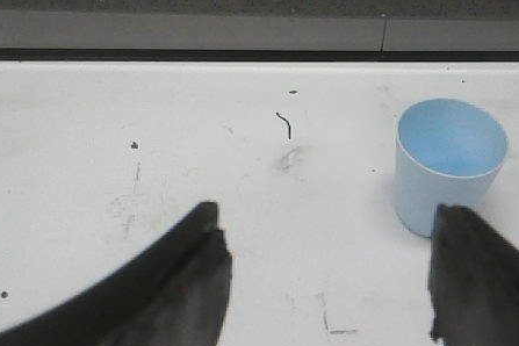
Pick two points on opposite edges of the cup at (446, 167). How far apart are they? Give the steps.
Real span ~ 6.9 cm
Opposite edges: (396, 167), (499, 167)
Span in pixels = 499 - 396 = 103 px
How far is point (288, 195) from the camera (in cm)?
44.2
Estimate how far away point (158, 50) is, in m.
0.554
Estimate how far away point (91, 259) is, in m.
0.391
